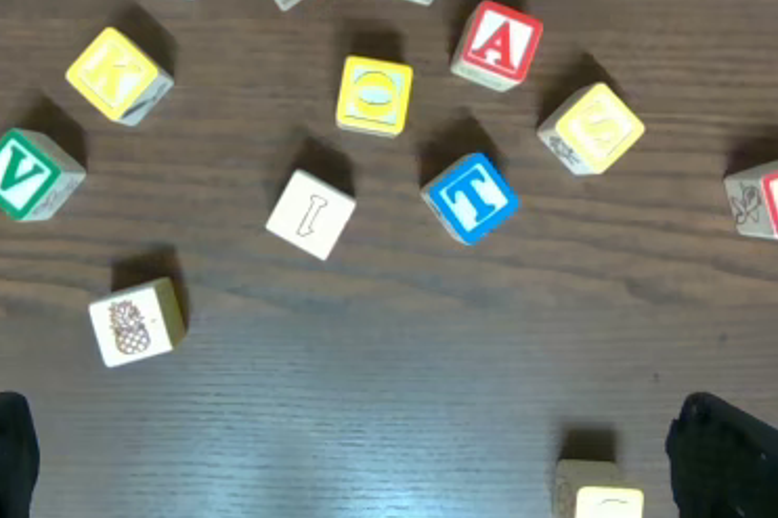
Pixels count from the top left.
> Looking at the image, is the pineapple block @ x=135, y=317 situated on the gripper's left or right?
left
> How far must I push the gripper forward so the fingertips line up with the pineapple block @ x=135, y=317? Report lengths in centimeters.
17.1
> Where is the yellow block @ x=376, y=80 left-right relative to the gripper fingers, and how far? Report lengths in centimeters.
right by 1.3
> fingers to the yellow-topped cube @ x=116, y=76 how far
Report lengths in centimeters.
23.8
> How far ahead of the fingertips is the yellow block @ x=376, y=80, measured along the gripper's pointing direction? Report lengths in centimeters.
21.8
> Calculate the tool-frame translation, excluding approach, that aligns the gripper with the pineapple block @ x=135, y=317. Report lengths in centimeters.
left by 9.2, then down by 10.6
